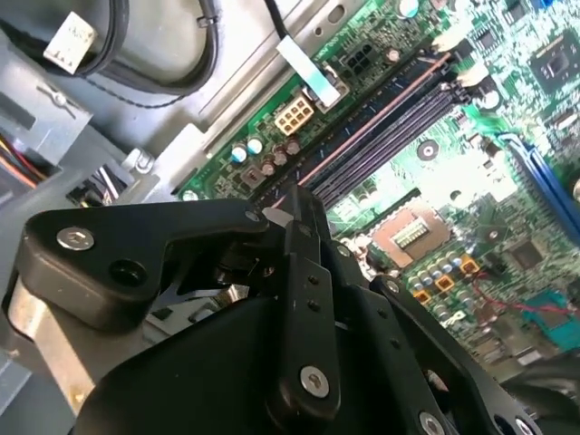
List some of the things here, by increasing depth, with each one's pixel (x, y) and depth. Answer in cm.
- black cable: [34, 48]; 15.9 cm
- black RAM slot: [335, 135]; 17.7 cm
- black cable: [116, 71]; 17.8 cm
- black RAM slot: [407, 122]; 18.5 cm
- black cable: [30, 168]; 19.0 cm
- black cable: [99, 192]; 19.0 cm
- black cable: [546, 402]; 19.6 cm
- black cable: [560, 366]; 20.2 cm
- black RAM slot: [414, 193]; 20.9 cm
- green circuit board: [455, 214]; 21.7 cm

